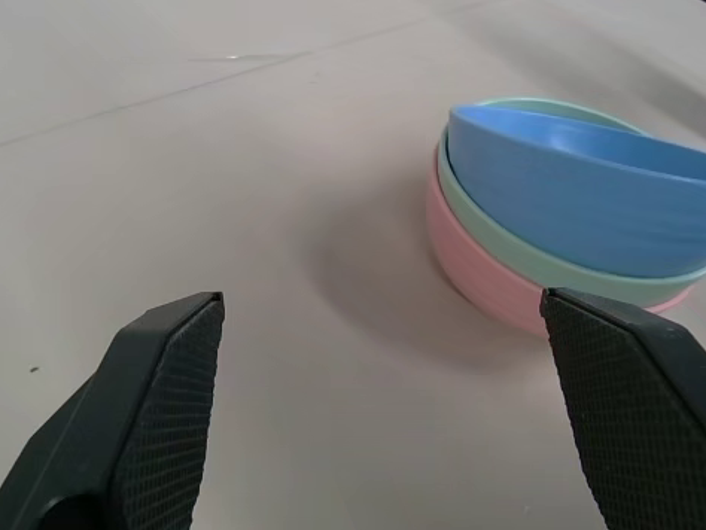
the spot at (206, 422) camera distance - 4 inches
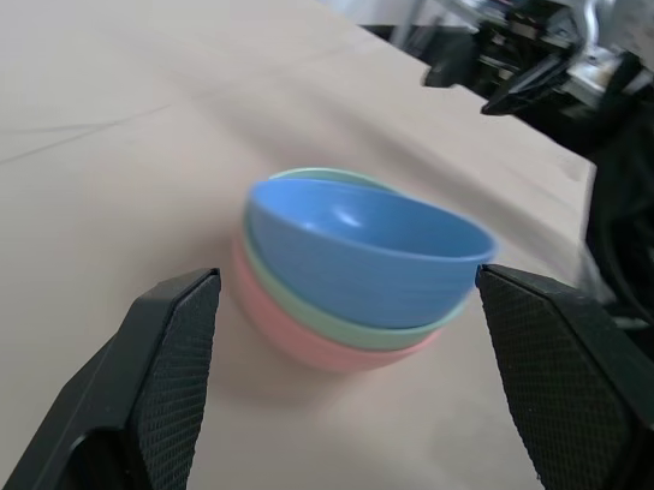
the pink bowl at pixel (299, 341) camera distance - 9 inches
